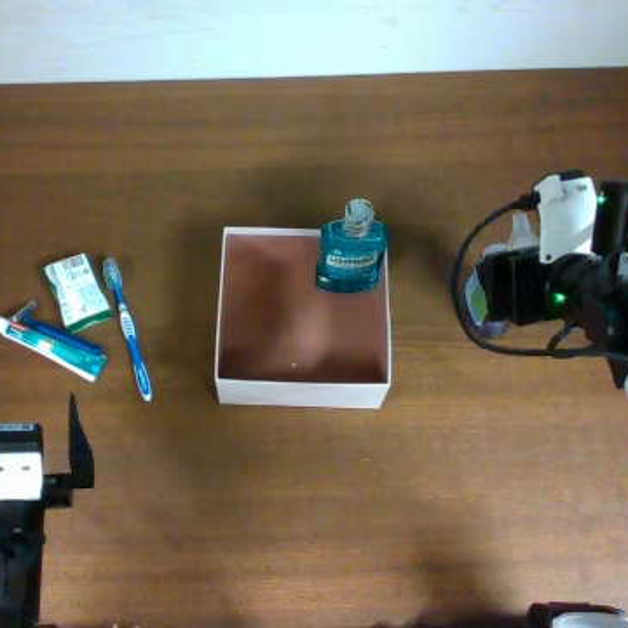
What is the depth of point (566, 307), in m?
0.680
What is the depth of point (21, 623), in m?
0.658
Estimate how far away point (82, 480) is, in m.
0.749
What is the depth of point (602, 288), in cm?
63.1
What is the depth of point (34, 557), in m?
0.680
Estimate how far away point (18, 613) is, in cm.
65.0
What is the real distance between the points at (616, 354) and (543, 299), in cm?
15.0
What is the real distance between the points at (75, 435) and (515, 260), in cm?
42.7
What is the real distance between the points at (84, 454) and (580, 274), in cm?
45.6
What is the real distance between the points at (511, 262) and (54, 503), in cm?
47.1
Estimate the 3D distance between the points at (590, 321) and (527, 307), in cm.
13.4
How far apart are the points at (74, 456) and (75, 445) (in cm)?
1.1
